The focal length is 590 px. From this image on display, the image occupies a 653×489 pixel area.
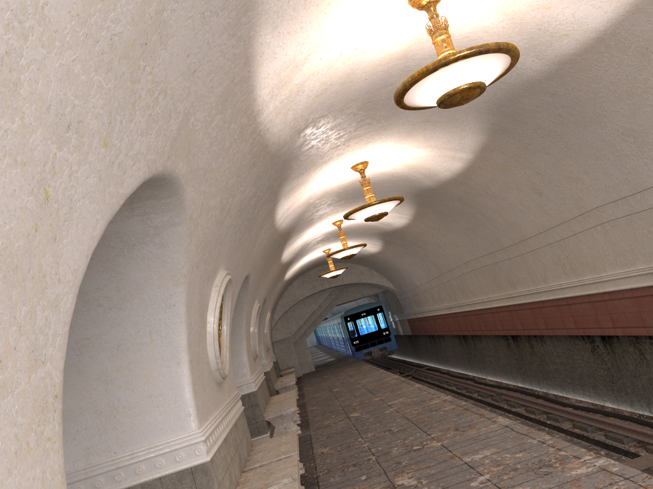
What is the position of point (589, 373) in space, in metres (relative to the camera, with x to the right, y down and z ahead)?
(4.60, 2.26, 10.36)

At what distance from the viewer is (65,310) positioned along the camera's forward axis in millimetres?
2259

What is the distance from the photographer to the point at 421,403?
10.0 meters

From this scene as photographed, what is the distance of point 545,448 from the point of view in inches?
222

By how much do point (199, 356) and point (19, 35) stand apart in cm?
410

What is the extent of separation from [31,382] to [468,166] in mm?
8468

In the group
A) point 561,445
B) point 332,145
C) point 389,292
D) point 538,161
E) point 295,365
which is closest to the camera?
point 561,445

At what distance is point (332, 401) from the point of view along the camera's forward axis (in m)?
13.8

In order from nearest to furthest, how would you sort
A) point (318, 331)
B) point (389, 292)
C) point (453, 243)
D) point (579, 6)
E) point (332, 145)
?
1. point (579, 6)
2. point (332, 145)
3. point (453, 243)
4. point (389, 292)
5. point (318, 331)

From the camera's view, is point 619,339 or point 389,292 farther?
point 389,292

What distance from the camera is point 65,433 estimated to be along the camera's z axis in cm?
471

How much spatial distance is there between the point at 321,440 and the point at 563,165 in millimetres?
5520

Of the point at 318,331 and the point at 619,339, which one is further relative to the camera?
the point at 318,331

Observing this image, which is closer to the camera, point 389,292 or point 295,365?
point 295,365

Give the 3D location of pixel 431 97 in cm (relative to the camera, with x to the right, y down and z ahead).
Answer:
(81, -113, 458)

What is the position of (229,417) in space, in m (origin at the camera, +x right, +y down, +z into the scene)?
(-1.06, 1.91, 6.54)

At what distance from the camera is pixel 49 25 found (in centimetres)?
177

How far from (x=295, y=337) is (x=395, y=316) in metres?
4.83

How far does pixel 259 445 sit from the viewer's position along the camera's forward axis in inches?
299

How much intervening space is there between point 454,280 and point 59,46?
586 inches

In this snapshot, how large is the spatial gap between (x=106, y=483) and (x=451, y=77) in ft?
13.4

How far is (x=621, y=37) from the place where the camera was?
17.5 ft

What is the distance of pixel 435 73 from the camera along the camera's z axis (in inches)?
169
